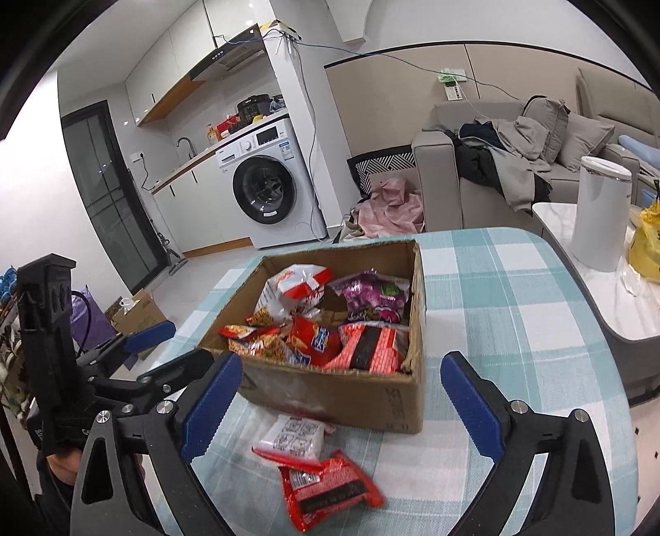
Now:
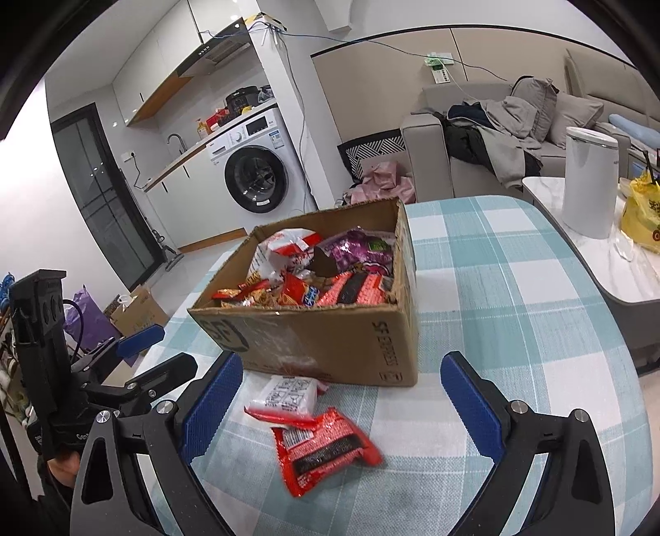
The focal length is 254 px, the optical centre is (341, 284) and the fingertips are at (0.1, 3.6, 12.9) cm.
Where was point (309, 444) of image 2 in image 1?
[315, 486]
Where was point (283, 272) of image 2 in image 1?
[293, 312]
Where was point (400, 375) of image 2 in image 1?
[406, 426]
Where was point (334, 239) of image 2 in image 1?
[346, 279]
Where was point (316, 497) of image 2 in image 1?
[320, 532]
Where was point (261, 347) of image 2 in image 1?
[270, 391]
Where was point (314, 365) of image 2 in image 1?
[322, 411]
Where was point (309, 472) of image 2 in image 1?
[315, 511]
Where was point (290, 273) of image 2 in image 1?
[300, 314]
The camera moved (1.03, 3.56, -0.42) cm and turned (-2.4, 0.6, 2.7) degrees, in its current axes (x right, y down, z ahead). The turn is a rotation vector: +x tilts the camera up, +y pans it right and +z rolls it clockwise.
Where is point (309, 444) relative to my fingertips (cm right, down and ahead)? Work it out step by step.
Same point in image 1: (315, 486)
Lens distortion: too large to triangulate
Estimated depth ≈ 17.3 cm
Right of the camera ≈ -2.6 cm
Down from the camera ≈ 12.8 cm
From the fingertips = (right, down, depth) − fingertips = (-2.6, 12.8, 17.3) − (0.1, 3.6, 12.9) = (-2.7, 9.2, 4.4) cm
If I closed now, would that point be between the fingertips? no
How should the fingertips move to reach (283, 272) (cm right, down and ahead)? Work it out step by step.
Same point in image 1: (293, 312)
Lens distortion: small
Corrected for the turn = (293, 312) rotated by (2.4, -0.6, -2.7) degrees = (292, 304)
Parallax in y = 304 − 272 = 32 px
Pixels from centre = 304 − 284 = 20 px
Depth = (focal length × move down − pixels from centre × move ahead) / parallax = (254 × 3.56 − 20 × (-0.42)) / 32 = (904.24 − (-8.4)) / 32 = 912.64 / 32 = 28.5 cm
Right of the camera ≈ -6.7 cm
Down from the camera ≈ -1.4 cm
From the fingertips = (right, down, depth) − fingertips = (-6.7, -1.4, 28.5) − (0.1, 3.6, 12.9) = (-6.8, -5.0, 15.6) cm
If I closed now, would that point be between the fingertips? no
